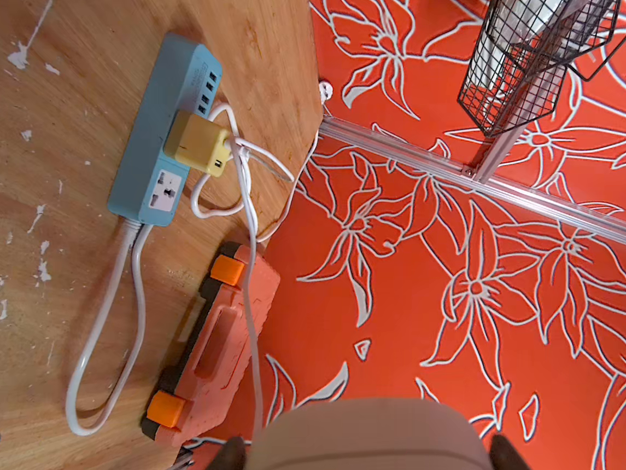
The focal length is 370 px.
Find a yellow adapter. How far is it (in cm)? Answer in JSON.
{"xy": [197, 141], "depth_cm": 31.8}
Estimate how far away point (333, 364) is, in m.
0.79
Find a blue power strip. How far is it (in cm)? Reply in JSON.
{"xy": [186, 73], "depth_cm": 32.1}
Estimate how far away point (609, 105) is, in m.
0.61
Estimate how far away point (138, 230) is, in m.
0.35
